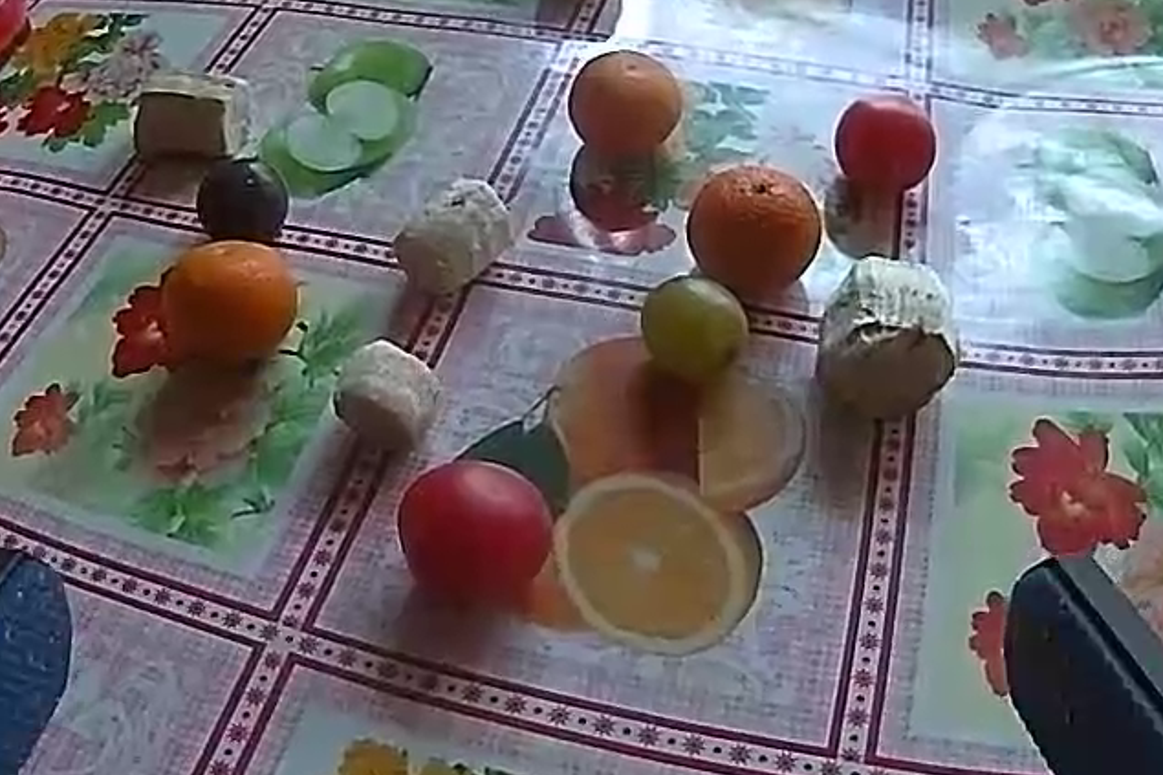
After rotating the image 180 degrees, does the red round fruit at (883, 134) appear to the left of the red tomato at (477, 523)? Yes
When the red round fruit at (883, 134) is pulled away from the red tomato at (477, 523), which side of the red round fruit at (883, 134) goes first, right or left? Right
